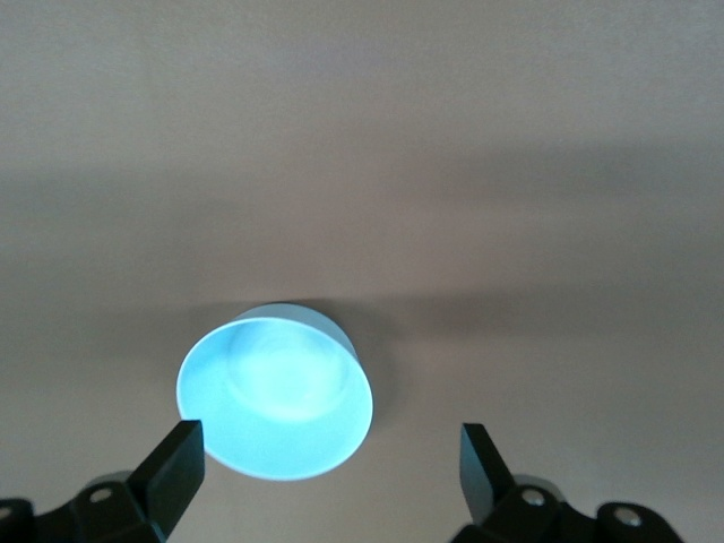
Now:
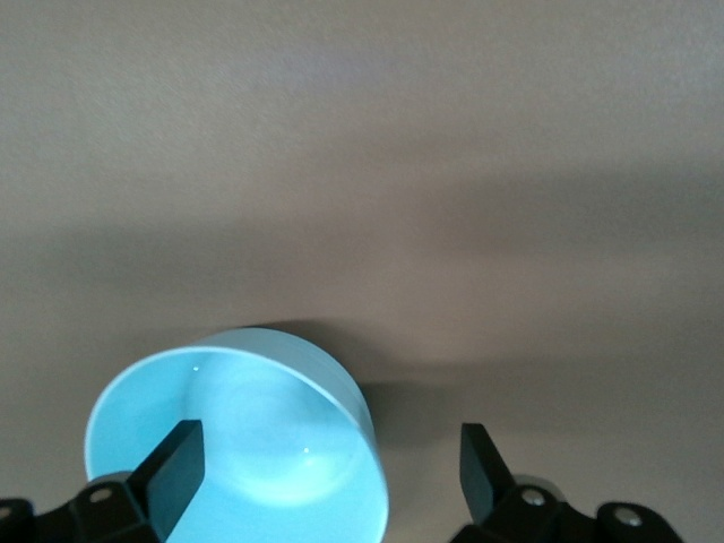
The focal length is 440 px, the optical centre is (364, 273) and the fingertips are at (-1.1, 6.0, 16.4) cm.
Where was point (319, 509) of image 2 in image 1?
[323, 421]
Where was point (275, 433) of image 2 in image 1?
[292, 372]
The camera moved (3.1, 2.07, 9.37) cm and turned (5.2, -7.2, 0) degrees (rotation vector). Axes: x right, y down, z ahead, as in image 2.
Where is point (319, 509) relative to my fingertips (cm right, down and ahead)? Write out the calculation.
Same point in image 1: (323, 421)
Lens distortion: small
Corrected for the turn = (323, 421) rotated by (-5.2, 7.2, 0) degrees = (378, 466)
Shift in x = 378 - 319 = 59 px
Pixels from centre = 378 - 364 = 14 px
Depth = (focal length · move right - pixels from centre · move ahead) / shift = (440 · 3.1 - 14 · 9.37) / 59 = (1364 - 131.18) / 59 = 1232.82 / 59 = 20.9 cm
Right of the camera ≈ -2.2 cm
Down from the camera ≈ 11.4 cm
Offset = (right, down, depth) - fingertips = (-2.2, 11.4, 20.9) - (-1.1, 6.0, 16.4) = (-1.1, 5.4, 4.5) cm
Would closing now pinch that exact spot? no
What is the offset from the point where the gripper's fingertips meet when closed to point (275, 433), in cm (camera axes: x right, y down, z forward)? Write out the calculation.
Same point in image 1: (292, 372)
Lens distortion: small
Corrected for the turn = (292, 372) rotated by (-5.2, 7.2, 0) degrees = (347, 413)
Shift in x = 347 - 275 = 72 px
Pixels from centre = 347 - 364 = -17 px
Depth = (focal length · move right - pixels from centre · move ahead) / shift = (440 · 3.1 - (-17) · 9.37) / 72 = (1364 - (-159.29)) / 72 = 1523.29 / 72 = 21.2 cm
Right of the camera = (x - centre x) · depth / focal length = (275 - 364) · 21.2 / 440 = -4.3 cm
Down from the camera = (y - centre y) · depth / focal length = (433 - 273) · 21.2 / 440 = 7.7 cm
Offset = (right, down, depth) - fingertips = (-4.3, 7.7, 21.2) - (-1.1, 6.0, 16.4) = (-3.2, 1.7, 4.8) cm
Would closing now pinch that exact spot? no
